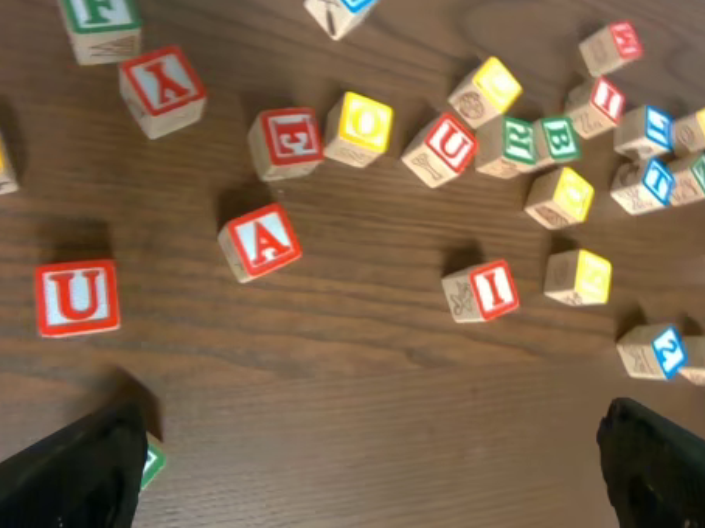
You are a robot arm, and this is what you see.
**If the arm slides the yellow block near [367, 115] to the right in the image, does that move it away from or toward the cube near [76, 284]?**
Away from

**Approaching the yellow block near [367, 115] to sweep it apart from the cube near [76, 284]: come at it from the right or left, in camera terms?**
Left

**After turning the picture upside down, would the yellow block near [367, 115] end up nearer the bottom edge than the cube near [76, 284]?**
Yes

